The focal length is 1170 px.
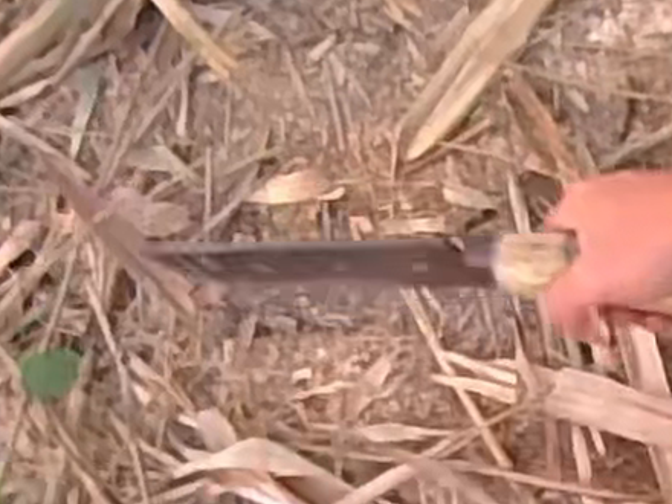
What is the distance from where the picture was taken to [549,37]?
2.868 feet

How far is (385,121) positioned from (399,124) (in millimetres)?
17

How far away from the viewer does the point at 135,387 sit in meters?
0.846

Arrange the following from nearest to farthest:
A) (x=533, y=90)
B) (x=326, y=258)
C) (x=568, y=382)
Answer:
(x=326, y=258), (x=568, y=382), (x=533, y=90)

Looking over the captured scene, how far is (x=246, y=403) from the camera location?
31.81 inches

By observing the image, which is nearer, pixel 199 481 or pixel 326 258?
pixel 326 258

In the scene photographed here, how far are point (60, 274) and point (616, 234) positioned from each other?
21.69 inches

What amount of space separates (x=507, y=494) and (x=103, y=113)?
1.701ft

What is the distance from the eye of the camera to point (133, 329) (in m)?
0.893

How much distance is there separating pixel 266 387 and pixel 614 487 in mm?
245

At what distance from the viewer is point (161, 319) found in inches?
34.65

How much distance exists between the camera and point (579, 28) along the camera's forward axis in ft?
2.865

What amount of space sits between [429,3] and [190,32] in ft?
0.659

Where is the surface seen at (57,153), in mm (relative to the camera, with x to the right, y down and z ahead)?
(-245, -87, 1033)

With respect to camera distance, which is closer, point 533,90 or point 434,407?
point 434,407

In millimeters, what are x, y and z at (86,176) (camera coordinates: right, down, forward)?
(-212, -64, 996)

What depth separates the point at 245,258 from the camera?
2.270 ft

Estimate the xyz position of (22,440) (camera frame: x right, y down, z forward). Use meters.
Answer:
(-0.241, 0.145, 0.907)

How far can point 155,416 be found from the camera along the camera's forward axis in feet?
2.720

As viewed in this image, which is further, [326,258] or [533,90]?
[533,90]

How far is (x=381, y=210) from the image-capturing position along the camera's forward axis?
2.803ft

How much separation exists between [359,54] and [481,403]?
0.317 metres

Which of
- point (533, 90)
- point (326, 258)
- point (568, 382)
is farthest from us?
point (533, 90)
